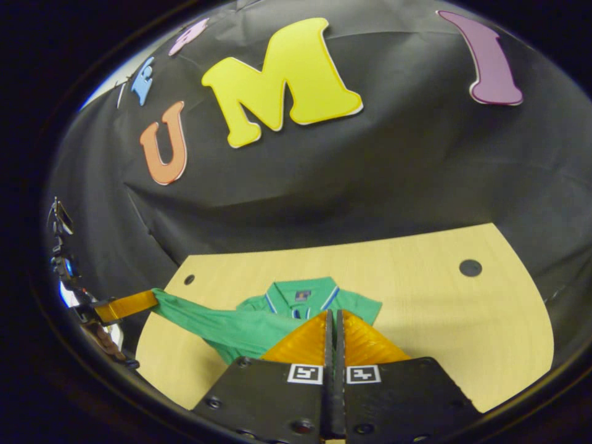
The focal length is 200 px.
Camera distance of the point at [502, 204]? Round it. approximately 29 cm
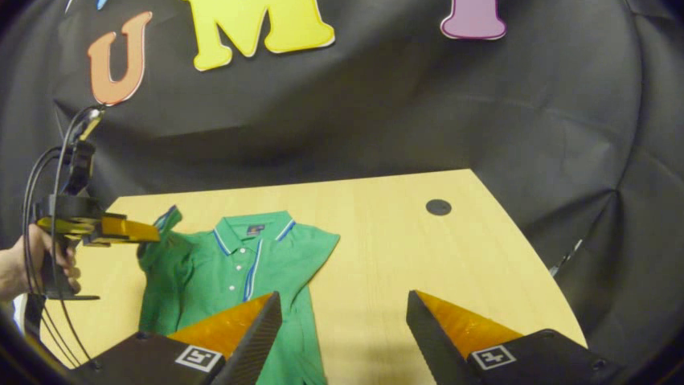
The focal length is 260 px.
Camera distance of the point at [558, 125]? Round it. approximately 42 cm
